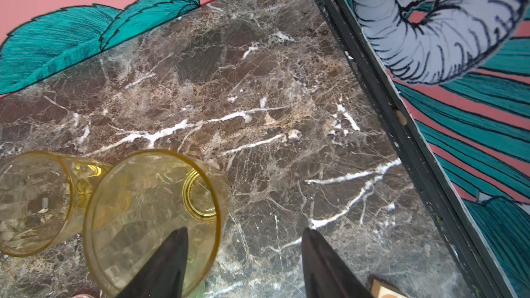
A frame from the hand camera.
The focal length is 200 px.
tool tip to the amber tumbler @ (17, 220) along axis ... 7.0 cm
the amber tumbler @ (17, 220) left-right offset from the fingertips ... left by 20.8 cm
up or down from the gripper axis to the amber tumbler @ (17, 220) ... down
